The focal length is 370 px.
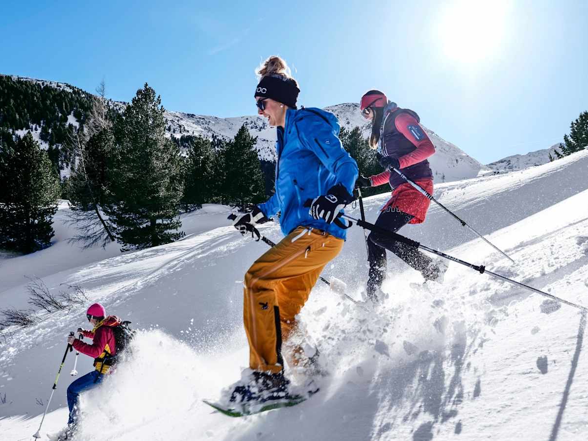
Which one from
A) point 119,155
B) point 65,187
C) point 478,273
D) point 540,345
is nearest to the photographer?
point 540,345

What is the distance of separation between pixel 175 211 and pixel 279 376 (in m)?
21.9

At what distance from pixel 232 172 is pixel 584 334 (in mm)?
34538

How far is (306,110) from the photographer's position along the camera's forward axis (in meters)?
2.59

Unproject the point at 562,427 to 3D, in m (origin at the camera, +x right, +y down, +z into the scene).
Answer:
(0.85, 0.66, 1.21)

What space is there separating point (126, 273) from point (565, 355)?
11343mm

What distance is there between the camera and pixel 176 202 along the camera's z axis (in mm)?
22966

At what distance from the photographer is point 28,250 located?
26.5 metres

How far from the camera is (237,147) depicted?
35.2 metres

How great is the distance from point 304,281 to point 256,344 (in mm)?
653

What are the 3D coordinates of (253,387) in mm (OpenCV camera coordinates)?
(-249, 1001, 2185)

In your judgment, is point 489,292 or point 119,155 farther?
point 119,155

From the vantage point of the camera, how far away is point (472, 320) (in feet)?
8.14

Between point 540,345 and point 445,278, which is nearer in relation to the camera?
point 540,345

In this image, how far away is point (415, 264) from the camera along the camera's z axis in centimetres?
397

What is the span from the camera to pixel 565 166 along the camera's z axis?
1169 centimetres

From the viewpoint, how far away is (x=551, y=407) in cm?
132

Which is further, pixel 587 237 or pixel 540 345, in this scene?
pixel 587 237

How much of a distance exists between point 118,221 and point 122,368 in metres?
19.8

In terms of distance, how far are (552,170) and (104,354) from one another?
12.8 m

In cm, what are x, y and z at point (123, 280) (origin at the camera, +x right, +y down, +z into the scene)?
(-493, 172, 1022)

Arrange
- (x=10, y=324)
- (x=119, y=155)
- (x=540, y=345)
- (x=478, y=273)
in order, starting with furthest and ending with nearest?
(x=119, y=155), (x=10, y=324), (x=478, y=273), (x=540, y=345)

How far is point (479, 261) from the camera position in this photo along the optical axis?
203 inches
